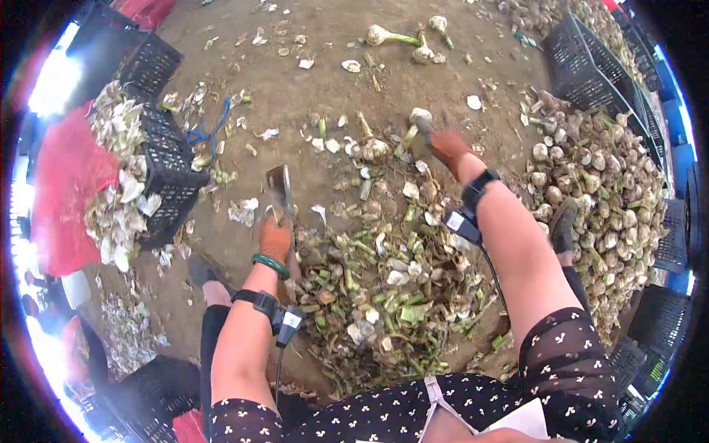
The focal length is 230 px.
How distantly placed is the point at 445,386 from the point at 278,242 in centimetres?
33.4

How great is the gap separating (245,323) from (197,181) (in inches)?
16.74

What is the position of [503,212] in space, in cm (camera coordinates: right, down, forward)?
(18.1, -0.8, 23.8)

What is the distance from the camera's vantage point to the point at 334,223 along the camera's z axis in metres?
0.47

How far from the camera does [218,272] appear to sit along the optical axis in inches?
20.80

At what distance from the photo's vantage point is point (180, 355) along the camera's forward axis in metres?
0.53

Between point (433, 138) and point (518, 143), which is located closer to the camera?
point (433, 138)

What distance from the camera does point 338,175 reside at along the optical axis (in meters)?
0.47

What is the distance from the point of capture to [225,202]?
20.34 inches

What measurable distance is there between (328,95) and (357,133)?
0.408 feet

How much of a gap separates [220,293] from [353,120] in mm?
522

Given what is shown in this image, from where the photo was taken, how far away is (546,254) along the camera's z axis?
0.19 m

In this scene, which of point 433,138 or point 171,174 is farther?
point 171,174

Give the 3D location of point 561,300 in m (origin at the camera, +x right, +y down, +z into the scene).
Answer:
(0.245, 0.098, 0.172)

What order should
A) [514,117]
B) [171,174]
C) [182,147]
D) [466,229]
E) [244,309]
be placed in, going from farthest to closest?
[182,147] > [514,117] > [171,174] > [466,229] > [244,309]

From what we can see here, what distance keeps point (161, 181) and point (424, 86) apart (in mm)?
655

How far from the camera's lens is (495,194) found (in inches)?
9.98

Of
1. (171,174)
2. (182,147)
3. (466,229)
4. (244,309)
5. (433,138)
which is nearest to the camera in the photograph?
(244,309)

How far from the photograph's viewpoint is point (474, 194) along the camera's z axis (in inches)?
11.39

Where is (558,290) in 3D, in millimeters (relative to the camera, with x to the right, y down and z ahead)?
(239, 84, 177)

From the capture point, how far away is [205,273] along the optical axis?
530 millimetres

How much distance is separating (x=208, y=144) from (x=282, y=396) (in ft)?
2.53

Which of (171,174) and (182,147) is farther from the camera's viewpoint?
(182,147)
